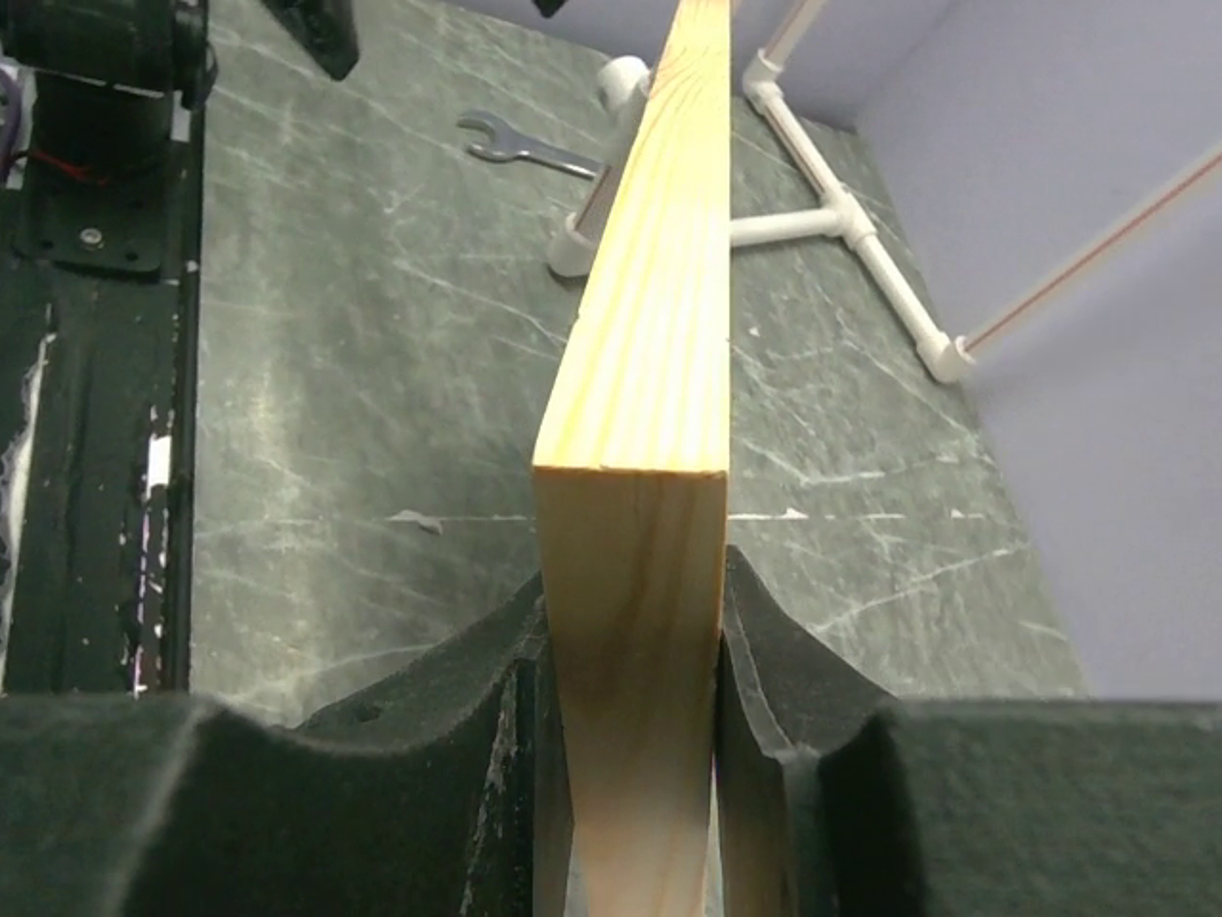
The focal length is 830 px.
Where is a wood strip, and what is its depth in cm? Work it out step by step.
Location: (629, 463)
Endpoints: (535, 457), (728, 458)
Apparent span = √((728 − 535)² + (458 − 457)²) = 193 px
Physical span ≈ 2.1 cm
Distance from the camera = focal length × physical span / apparent span = 830 × 2.1 / 193 = 9.0 cm
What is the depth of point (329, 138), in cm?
60.6
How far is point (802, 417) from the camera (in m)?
0.72
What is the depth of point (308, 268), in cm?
54.9
